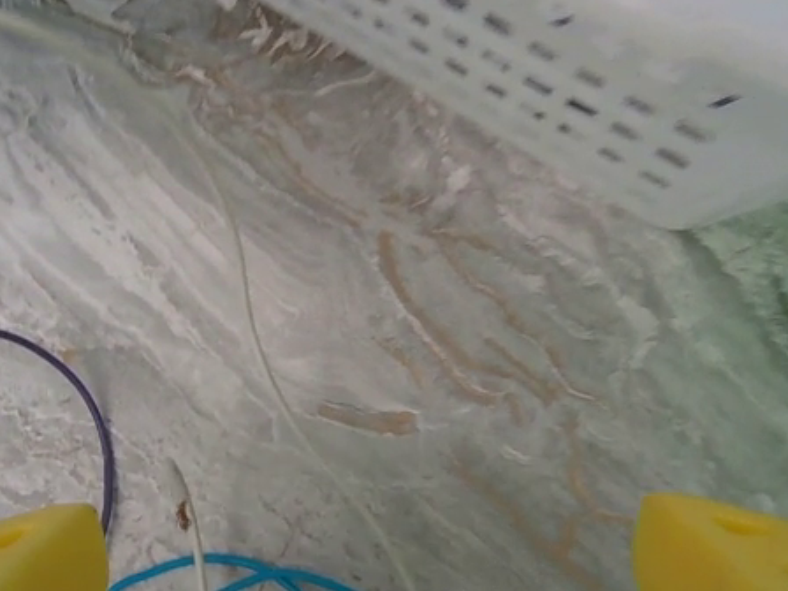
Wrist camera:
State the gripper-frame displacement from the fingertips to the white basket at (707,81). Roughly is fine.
right: 5 centimeters / up: 5 centimeters / forward: 4 centimeters

